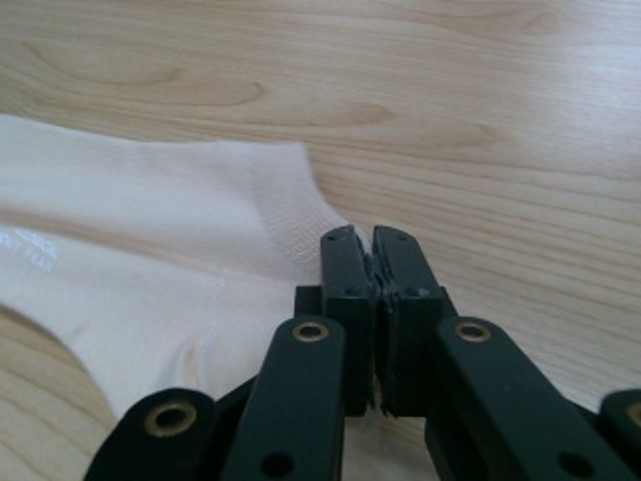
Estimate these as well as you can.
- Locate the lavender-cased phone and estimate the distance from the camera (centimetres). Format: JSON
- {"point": null, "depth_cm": null}
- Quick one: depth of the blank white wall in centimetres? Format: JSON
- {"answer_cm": null}
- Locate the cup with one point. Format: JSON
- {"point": null}
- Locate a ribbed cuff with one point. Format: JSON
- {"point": [289, 207]}
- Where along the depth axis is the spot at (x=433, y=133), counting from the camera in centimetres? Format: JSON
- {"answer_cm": 13.9}
